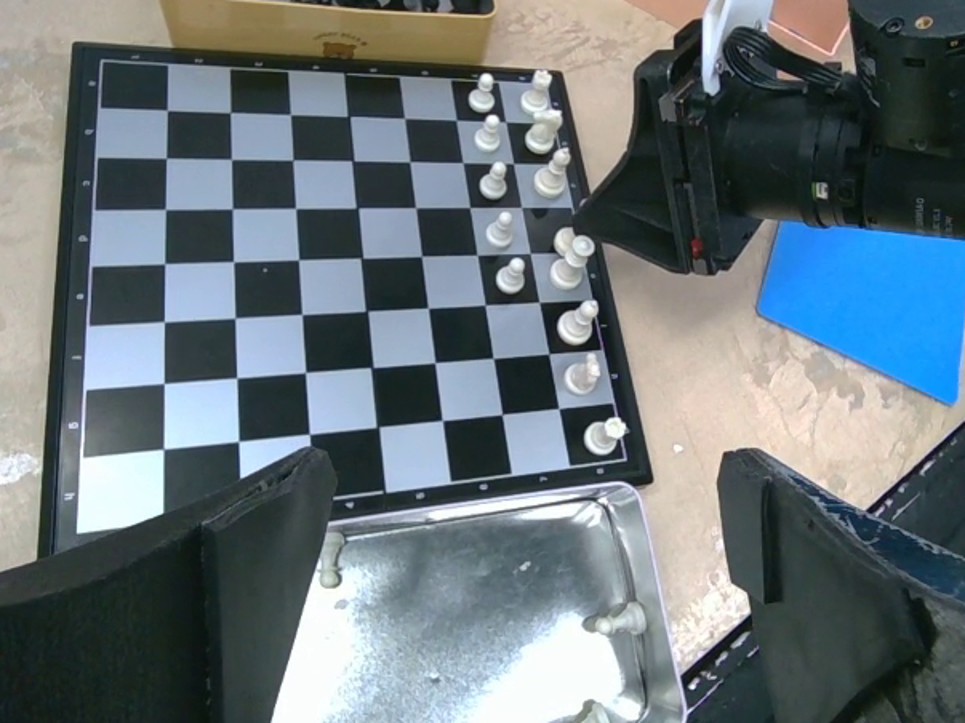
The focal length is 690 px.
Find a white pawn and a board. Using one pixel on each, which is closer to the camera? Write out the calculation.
White pawn: pixel (482, 96), depth ≈ 42.7 cm
Board: pixel (284, 317), depth ≈ 34.9 cm
Compare the depths: 34.9 < 42.7
Answer: board
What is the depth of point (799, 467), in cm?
42.4
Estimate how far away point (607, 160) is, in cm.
46.8
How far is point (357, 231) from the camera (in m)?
0.377
